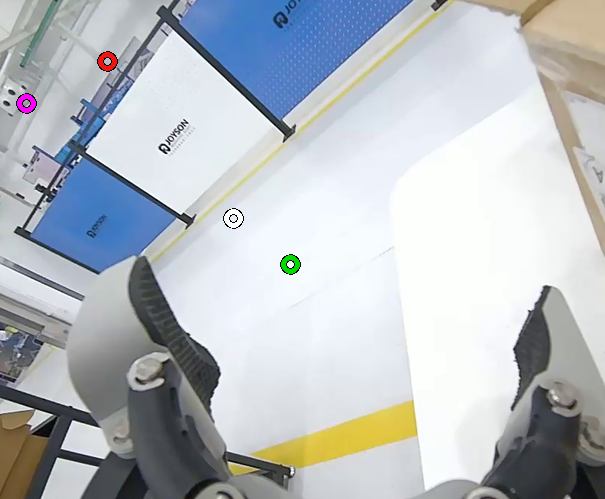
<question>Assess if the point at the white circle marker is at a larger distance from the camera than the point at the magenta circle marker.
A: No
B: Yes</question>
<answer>A</answer>
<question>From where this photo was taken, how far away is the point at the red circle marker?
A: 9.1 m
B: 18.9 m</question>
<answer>A</answer>
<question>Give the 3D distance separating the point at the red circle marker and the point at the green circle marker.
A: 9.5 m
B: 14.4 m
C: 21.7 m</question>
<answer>A</answer>
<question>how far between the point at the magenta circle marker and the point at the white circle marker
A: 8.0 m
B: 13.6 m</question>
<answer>A</answer>
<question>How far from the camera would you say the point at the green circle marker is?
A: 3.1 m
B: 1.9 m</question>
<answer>B</answer>
